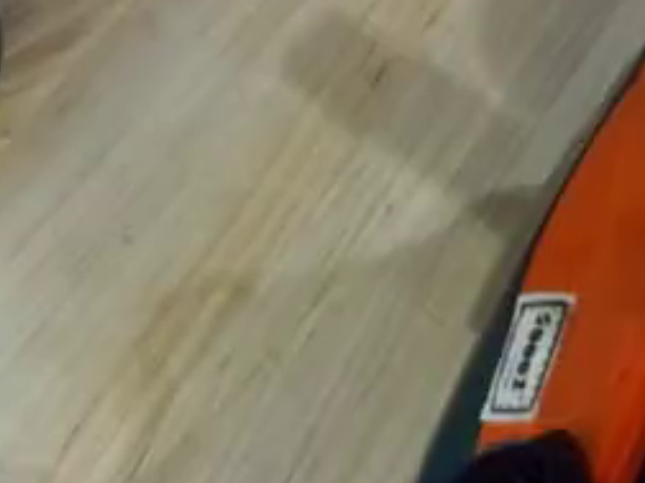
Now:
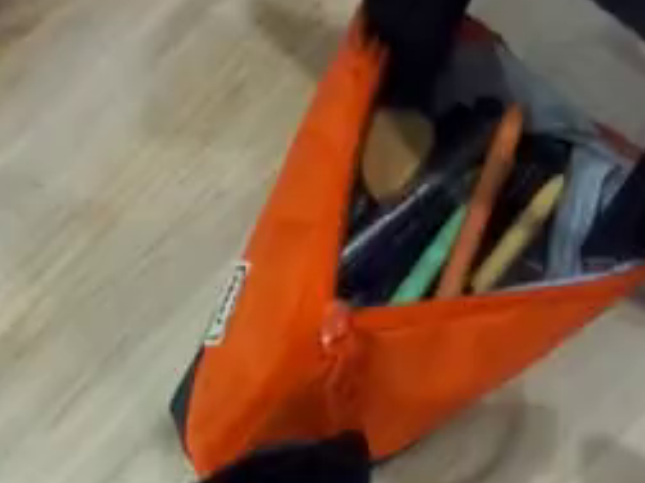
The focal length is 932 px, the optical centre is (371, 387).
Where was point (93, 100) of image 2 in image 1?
[184, 117]
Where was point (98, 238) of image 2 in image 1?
[235, 299]
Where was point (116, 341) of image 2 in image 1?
[297, 440]
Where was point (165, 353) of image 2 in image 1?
[374, 444]
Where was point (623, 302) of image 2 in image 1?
out of view
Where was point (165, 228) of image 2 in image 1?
[328, 268]
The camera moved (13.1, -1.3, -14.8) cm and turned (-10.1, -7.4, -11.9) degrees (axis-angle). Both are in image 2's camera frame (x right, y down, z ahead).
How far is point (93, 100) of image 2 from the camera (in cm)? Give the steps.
Match in image 1: (184, 117)
Lens distortion: small
Without the rotation = (184, 117) rotated by (10.1, 7.4, 11.9) degrees = (378, -90)
Shift in x = 378 - 93 = 285 px
Pixels from centre = 378 - 371 = 7 px
Depth = (focal length * move right - pixels from centre * move ahead) / shift = (932 * 13.1 - 7 * (-14.8)) / 285 = (12209.2 - (-103.6)) / 285 = 12312.8 / 285 = 43.2 cm
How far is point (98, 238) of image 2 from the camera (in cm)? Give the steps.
Match in image 1: (235, 299)
Lens distortion: small
Without the rotation = (235, 299) rotated by (10.1, 7.4, 11.9) degrees = (392, 117)
Shift in x = 392 - 98 = 294 px
Pixels from centre = 392 - 371 = 21 px
Depth = (focal length * move right - pixels from centre * move ahead) / shift = (932 * 13.1 - 21 * (-14.8)) / 294 = (12209.2 - (-310.8)) / 294 = 12520 / 294 = 42.6 cm
